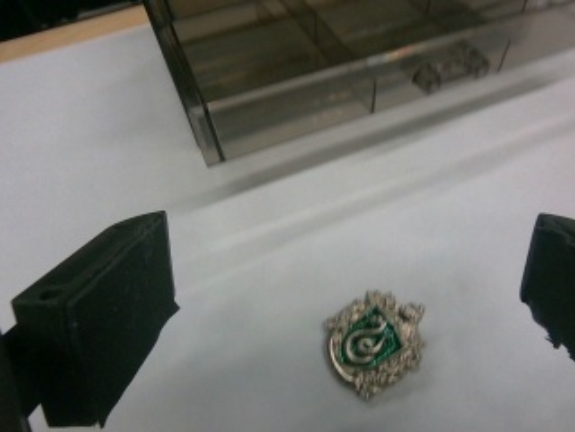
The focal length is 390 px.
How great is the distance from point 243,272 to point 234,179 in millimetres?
60

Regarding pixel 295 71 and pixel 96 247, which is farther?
pixel 295 71

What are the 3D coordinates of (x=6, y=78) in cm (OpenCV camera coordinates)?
(-21.6, -10.6, 31.2)

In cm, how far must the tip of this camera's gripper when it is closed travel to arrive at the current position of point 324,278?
6.1

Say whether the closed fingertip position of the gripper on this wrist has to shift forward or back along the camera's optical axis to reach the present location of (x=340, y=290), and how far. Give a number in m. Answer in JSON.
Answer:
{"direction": "forward", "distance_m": 0.053}

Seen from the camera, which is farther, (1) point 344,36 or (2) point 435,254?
(1) point 344,36

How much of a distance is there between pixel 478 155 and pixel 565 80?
0.096m

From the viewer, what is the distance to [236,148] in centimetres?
16.9

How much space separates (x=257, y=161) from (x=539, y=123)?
16.3 cm

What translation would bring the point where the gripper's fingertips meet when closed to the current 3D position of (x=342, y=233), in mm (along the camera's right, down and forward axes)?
(10, 1, 71)

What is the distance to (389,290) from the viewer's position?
0.163 meters

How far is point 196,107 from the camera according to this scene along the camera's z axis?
0.150 m

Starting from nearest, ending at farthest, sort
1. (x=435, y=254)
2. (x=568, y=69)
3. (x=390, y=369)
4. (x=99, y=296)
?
(x=99, y=296), (x=390, y=369), (x=435, y=254), (x=568, y=69)

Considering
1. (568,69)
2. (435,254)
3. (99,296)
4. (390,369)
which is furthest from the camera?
(568,69)

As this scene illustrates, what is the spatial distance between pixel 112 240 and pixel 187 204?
12.6cm

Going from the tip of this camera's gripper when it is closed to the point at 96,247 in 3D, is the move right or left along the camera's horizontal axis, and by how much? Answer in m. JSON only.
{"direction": "left", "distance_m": 0.055}

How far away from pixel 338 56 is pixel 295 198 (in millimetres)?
87

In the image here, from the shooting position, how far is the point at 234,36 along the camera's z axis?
0.660ft

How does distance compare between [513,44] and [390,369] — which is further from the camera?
[513,44]

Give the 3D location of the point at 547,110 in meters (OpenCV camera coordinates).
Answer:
(0.153, -0.062, 0.220)

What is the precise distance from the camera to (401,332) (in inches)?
5.45

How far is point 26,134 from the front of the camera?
0.866 ft

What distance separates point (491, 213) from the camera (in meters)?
0.181

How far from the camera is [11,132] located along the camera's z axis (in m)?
0.267

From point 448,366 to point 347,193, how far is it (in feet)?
0.306

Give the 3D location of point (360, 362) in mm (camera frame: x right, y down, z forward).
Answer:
(26, 53, 139)

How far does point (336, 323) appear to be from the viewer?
0.153 meters
